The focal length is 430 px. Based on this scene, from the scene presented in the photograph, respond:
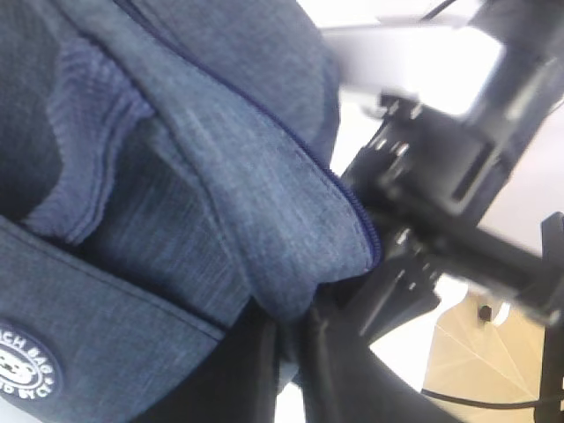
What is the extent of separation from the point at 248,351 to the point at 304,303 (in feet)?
0.072

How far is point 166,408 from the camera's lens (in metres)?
0.064

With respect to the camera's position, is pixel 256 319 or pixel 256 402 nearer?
pixel 256 402

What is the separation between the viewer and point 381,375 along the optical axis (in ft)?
0.241

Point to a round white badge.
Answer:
(22, 374)

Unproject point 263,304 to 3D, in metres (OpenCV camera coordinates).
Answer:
(-0.004, 0.024, 0.098)

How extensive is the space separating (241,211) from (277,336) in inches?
1.07

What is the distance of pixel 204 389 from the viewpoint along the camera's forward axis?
0.228ft

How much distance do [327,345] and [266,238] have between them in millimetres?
24

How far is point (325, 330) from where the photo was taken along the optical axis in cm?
8.9

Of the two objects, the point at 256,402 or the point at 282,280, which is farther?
the point at 282,280

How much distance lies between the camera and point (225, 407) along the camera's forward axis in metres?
0.064

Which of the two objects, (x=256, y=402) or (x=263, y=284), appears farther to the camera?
(x=263, y=284)

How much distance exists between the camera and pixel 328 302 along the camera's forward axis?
10.2 cm

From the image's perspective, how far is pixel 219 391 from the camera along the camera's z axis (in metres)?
0.069

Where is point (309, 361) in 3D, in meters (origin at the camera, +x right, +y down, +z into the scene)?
(0.005, 0.031, 0.081)

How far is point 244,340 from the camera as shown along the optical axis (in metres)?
0.086
